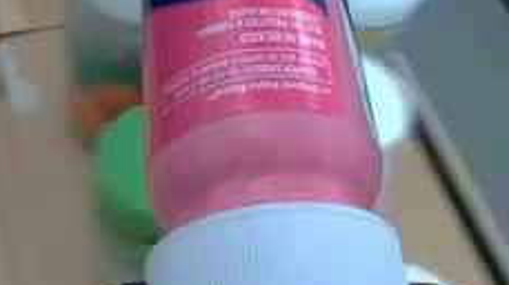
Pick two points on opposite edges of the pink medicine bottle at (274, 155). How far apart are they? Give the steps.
Real span ≈ 3.4 cm
Opposite edges: (148, 164), (378, 148)
Apparent span = √((378 − 148)² + (164 − 148)²) = 231 px
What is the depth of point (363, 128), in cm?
10.5
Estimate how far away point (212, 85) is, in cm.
10.3
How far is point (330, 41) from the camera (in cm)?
11.0
